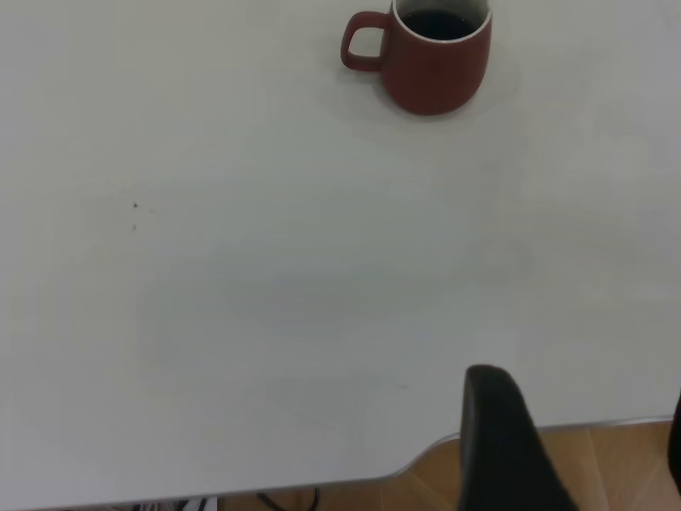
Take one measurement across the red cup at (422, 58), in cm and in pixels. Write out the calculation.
Actual size ≈ 12.9 cm
Edges: (341, 58), (487, 58)
Size in the image = 487 - 341 = 146 px
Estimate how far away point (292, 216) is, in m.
0.536
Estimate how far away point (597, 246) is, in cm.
52.2
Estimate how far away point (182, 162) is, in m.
0.558
